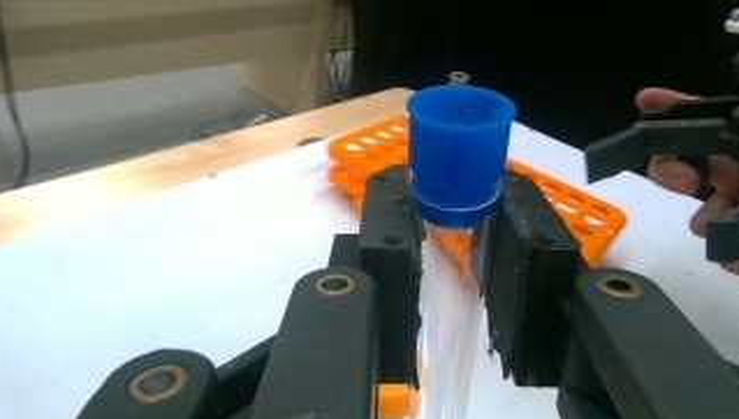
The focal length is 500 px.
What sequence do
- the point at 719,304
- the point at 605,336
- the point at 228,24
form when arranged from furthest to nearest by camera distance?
the point at 228,24 → the point at 719,304 → the point at 605,336

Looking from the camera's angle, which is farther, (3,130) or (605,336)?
(3,130)

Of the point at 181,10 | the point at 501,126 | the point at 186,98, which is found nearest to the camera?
the point at 501,126

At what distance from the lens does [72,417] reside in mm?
270

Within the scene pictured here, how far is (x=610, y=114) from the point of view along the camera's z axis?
1147 millimetres

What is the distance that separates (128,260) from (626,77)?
3.603ft

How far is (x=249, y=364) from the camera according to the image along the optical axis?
7.2 cm

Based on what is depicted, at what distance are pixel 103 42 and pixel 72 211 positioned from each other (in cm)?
123.1

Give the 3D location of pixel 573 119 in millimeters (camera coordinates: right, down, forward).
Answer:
(508, -225, 1224)

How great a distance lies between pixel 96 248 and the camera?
0.380 meters

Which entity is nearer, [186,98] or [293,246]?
[293,246]

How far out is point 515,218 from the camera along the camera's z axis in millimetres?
86

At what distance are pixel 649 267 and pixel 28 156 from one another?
1.693m

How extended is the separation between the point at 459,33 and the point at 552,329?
1471mm

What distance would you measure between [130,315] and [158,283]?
3.3 centimetres

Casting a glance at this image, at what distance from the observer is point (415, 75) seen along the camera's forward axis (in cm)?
161.6

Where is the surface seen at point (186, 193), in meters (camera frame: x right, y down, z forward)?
(-0.161, -0.014, 0.451)

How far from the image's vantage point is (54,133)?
182.5cm

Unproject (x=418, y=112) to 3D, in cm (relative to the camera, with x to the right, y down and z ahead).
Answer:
(0.8, -1.7, 8.6)

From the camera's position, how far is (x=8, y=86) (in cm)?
135.1

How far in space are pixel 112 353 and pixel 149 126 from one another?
1843mm

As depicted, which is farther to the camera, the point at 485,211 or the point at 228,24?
the point at 228,24

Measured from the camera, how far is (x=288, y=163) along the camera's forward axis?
20.29 inches
